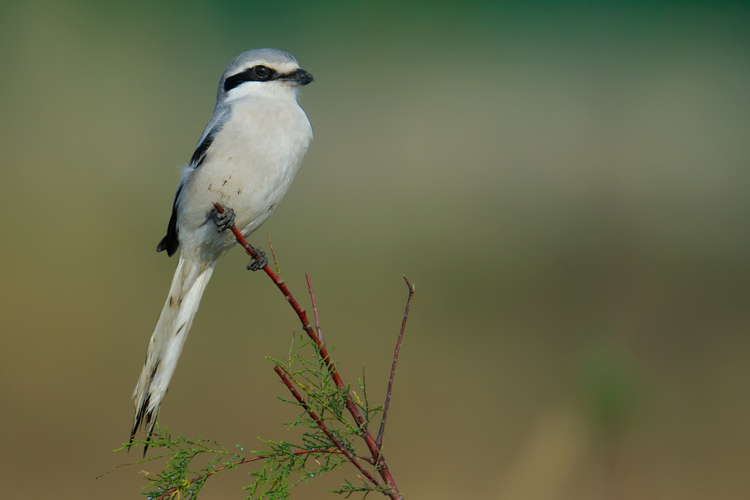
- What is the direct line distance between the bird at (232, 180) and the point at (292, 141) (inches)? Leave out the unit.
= 1.8
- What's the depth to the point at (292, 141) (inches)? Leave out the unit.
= 19.7
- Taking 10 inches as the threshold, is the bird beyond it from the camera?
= Yes
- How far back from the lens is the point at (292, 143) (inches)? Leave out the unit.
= 19.7
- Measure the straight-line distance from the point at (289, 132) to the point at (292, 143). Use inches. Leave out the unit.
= 0.3
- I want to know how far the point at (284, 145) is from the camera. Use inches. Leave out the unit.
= 19.6
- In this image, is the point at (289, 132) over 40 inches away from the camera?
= No
